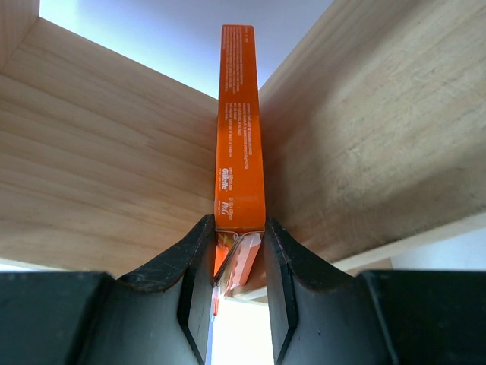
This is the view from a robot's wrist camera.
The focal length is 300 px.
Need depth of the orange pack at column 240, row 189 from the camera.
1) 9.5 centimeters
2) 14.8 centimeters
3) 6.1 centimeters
2
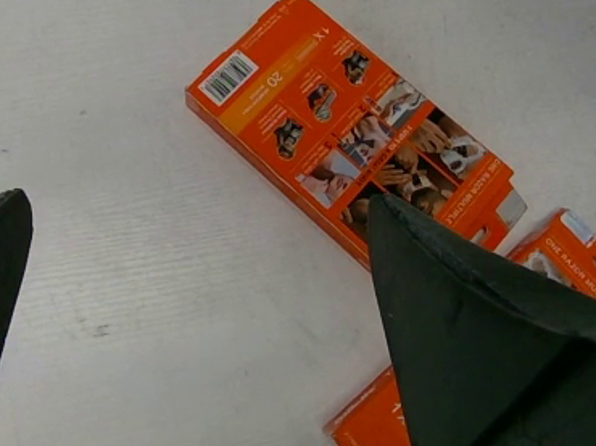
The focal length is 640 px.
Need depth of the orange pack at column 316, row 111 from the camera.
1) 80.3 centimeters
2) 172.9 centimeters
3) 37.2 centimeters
3
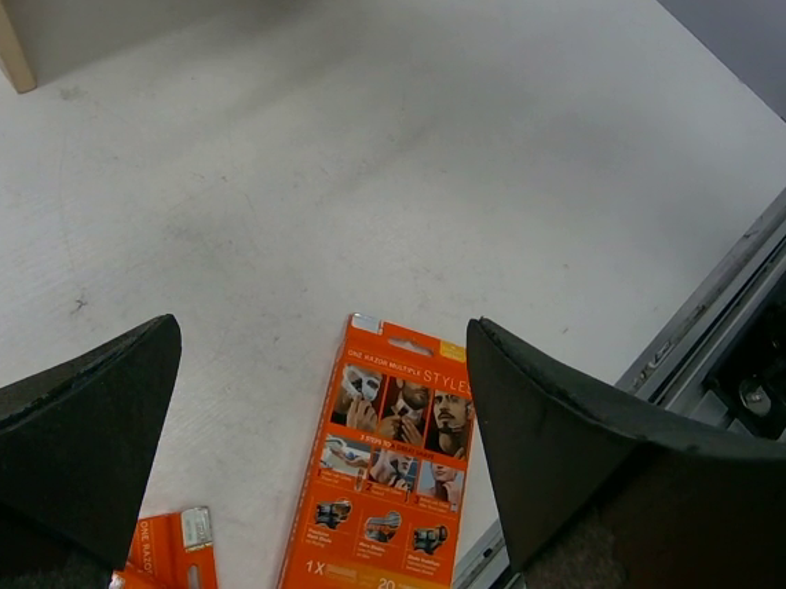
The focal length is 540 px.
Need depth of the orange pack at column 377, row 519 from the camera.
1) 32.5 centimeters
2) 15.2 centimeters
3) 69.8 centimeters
1
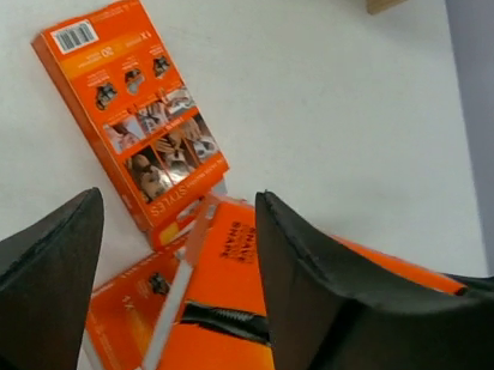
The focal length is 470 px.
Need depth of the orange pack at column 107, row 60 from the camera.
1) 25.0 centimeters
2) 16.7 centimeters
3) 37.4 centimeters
3
